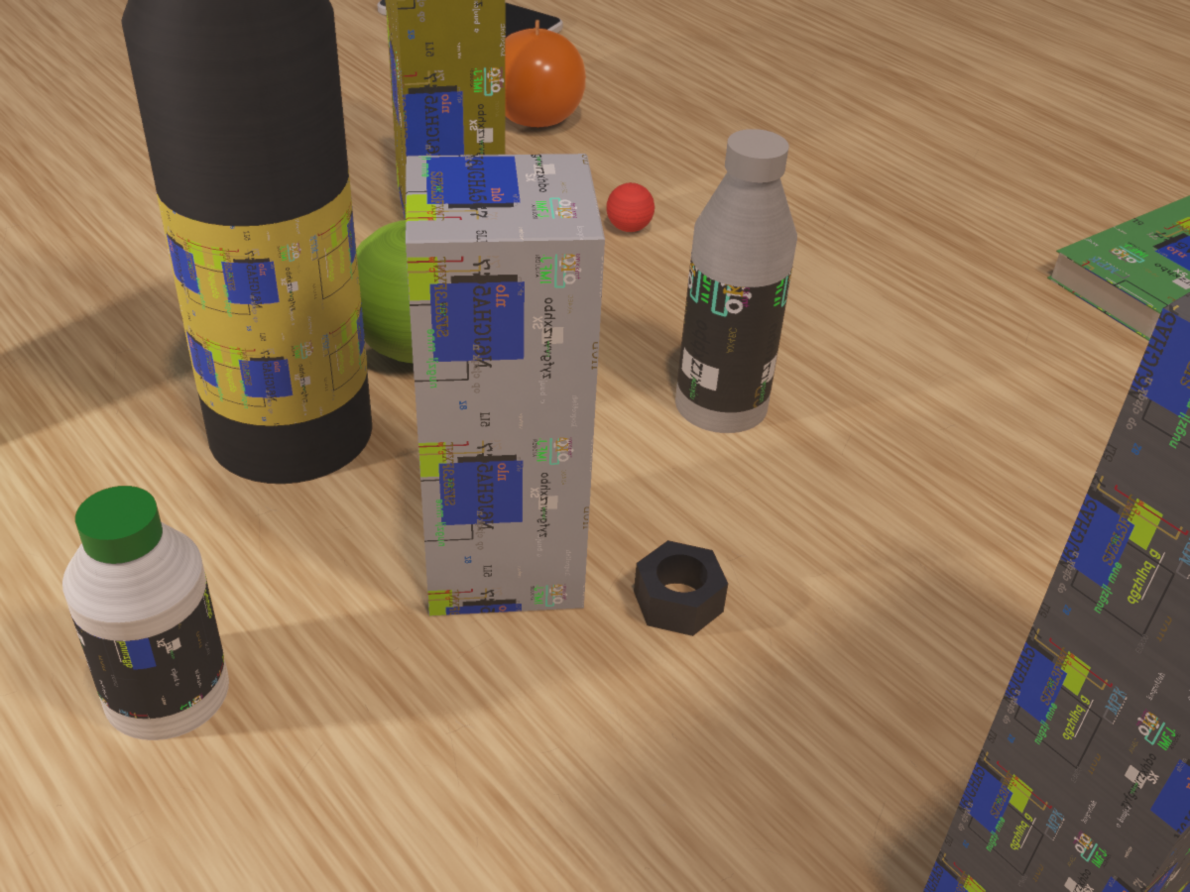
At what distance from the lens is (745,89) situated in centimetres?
103.6

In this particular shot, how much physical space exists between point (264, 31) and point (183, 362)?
27.3 centimetres

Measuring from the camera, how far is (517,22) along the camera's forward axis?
1097 millimetres

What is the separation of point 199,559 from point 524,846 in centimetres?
17.5

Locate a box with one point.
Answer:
(504, 375)

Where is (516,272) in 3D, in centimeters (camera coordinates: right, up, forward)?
(-3.0, 6.5, 47.6)

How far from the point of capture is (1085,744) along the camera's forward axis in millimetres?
356

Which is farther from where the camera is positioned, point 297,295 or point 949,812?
point 297,295

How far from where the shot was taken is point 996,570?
2.091ft

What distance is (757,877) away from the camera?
1.652 ft

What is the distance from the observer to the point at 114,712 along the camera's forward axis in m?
0.53

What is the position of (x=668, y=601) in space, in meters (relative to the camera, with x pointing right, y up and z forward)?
(0.034, -0.071, 0.585)

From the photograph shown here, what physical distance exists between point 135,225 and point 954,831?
2.159ft

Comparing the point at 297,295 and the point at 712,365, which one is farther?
the point at 712,365

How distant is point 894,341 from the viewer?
78.1cm

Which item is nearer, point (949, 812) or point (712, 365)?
point (949, 812)

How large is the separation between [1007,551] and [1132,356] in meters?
0.21

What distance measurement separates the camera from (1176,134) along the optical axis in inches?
39.76
